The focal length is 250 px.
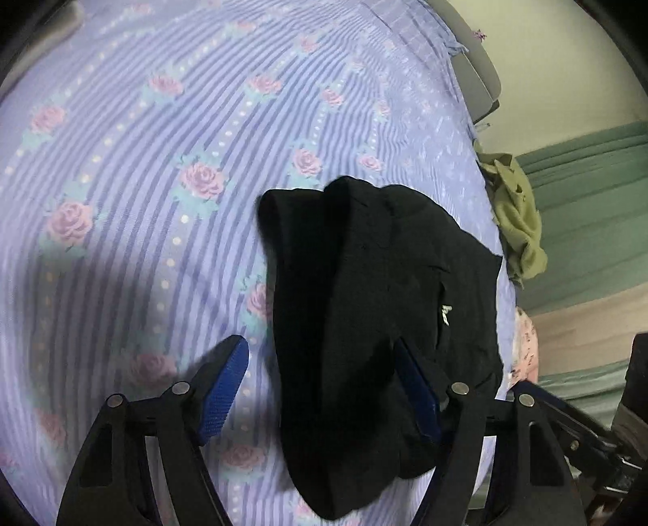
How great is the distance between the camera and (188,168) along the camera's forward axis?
0.308ft

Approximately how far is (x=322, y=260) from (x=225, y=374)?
0.062 meters

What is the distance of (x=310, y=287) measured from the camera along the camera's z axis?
10.8 centimetres

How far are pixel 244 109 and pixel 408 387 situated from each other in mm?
163

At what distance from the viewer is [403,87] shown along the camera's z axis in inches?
11.14

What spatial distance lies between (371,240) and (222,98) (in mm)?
114

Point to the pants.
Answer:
(385,283)

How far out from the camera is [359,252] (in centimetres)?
10.6

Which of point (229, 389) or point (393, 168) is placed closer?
point (229, 389)

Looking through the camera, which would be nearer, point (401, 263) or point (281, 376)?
point (281, 376)

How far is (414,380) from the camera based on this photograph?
3.31 inches

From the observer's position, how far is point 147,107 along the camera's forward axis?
7.8 centimetres

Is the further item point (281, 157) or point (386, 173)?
point (386, 173)

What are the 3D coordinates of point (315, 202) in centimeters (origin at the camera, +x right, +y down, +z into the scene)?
(-0.3, -3.5, 11.8)

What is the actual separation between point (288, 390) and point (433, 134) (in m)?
0.406

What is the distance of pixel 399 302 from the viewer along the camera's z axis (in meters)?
0.145

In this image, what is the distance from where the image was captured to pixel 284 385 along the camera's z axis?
0.345 ft

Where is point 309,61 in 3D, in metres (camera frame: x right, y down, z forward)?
(-0.011, -0.183, 0.155)
